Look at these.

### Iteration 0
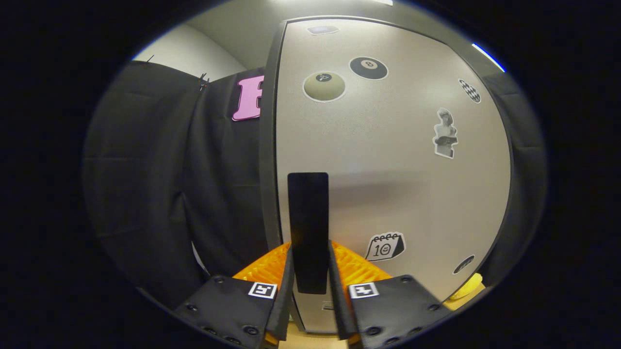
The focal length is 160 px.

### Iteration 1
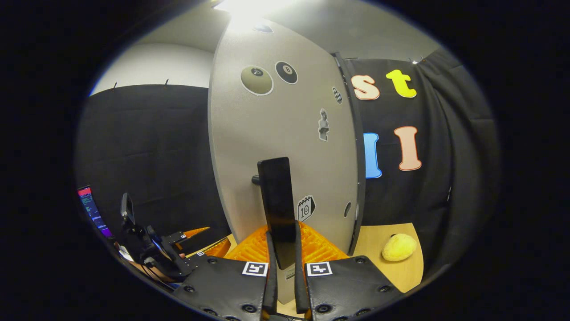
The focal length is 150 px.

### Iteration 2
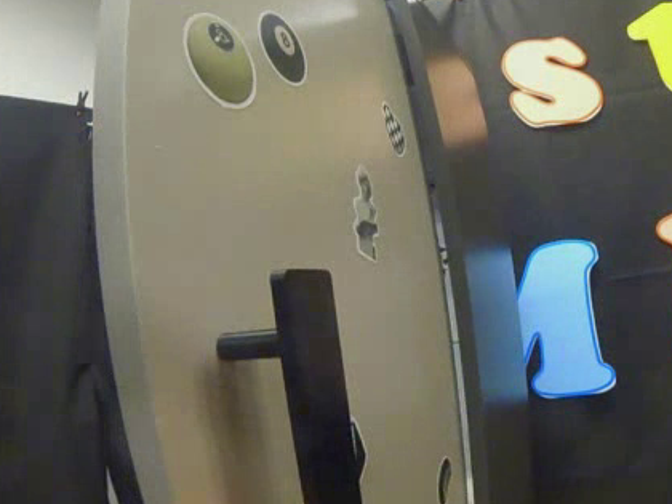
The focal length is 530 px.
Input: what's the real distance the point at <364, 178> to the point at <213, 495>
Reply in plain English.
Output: Measured in 3D, the distance from the point at <364, 178> to the point at <213, 495> is 18.3 cm.
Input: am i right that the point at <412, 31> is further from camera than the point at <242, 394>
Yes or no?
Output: yes
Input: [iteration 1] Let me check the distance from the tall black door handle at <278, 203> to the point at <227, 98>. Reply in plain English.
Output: The distance separating the tall black door handle at <278, 203> and the point at <227, 98> is roughly 10.7 cm.
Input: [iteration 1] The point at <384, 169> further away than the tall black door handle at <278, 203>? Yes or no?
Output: yes
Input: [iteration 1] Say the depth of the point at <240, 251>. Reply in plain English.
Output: Measured from the camera, the point at <240, 251> is 7.7 cm away.
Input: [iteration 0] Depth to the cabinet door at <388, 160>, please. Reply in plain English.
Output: Along the camera's viewing axis, the cabinet door at <388, 160> is 12.8 cm out.
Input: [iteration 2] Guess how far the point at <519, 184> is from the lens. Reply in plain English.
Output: In camera coordinates, the point at <519, 184> has a depth of 83.8 cm.
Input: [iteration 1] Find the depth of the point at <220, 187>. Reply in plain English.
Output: The point at <220, 187> lies at roughly 10.0 cm from the camera.
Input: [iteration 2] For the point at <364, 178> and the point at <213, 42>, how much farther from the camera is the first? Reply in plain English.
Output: Compared with the point at <213, 42>, the point at <364, 178> is farther from the lens by 10.7 cm.
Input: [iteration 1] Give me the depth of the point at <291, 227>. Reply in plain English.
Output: The point at <291, 227> is at a depth of 12.0 cm.
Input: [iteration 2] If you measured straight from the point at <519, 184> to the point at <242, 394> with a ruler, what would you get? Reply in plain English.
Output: As the crow flies, the point at <519, 184> to the point at <242, 394> is 81.0 cm.
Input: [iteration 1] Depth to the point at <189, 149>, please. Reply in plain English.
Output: Measured from the camera, the point at <189, 149> is 49.0 cm away.
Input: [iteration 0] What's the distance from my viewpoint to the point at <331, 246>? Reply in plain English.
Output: The point at <331, 246> sits 11.8 cm from the camera.
